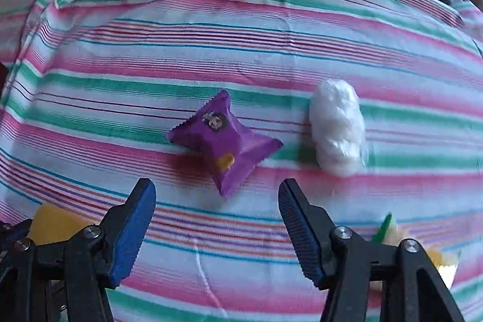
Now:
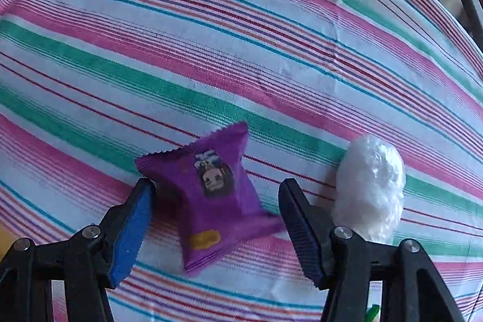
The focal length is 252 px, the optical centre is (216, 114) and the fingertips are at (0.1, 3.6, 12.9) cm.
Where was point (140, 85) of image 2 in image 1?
[161, 92]
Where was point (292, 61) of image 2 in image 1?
[260, 53]
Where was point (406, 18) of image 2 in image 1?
out of view
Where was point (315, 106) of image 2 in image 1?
[283, 76]
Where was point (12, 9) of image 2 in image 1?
[54, 65]
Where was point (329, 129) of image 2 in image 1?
[297, 88]
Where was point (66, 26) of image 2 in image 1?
[101, 68]
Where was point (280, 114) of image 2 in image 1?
[259, 87]
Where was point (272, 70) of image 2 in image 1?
[246, 61]
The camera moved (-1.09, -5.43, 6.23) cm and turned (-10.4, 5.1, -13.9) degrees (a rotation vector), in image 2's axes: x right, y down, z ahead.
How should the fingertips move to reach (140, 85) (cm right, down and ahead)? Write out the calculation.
In image 1: (161, 92)
Lens distortion: small
With the camera's turn undone = (161, 92) rotated by (10.4, -5.1, 13.9) degrees = (148, 28)
Shift in y = 28 − 85 = -57 px
Pixels from centre = 28 − 114 = -86 px
Depth = (focal length × move down − pixels from centre × move ahead) ÷ shift = (252 × (-5.43) − (-86) × 6.23) ÷ (-57) = (-1368.36 − (-535.78)) ÷ (-57) = -832.58 ÷ (-57) = 14.6 cm
Right of the camera ≈ -4.6 cm
Down from the camera ≈ -1.7 cm
From the fingertips = (right, down, depth) − fingertips = (-4.6, -1.7, 14.6) − (0.1, 3.6, 12.9) = (-4.7, -5.3, 1.7) cm
Between the fingers? no
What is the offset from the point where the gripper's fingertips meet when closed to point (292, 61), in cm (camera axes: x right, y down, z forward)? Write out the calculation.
In image 1: (260, 53)
Lens distortion: small
With the camera's turn undone = (260, 53) rotated by (10.4, -5.1, 13.9) degrees = (259, 14)
Shift in y = 14 − 61 = -47 px
Pixels from centre = 14 − 114 = -100 px
Depth = (focal length × move down − pixels from centre × move ahead) ÷ shift = (252 × (-5.43) − (-100) × 6.23) ÷ (-47) = (-1368.36 − (-623)) ÷ (-47) = -745.36 ÷ (-47) = 15.9 cm
Right of the camera ≈ 5.1 cm
Down from the camera ≈ -3.5 cm
From the fingertips = (right, down, depth) − fingertips = (5.1, -3.5, 15.9) − (0.1, 3.6, 12.9) = (5.0, -7.1, 3.0) cm
Between the fingers? no
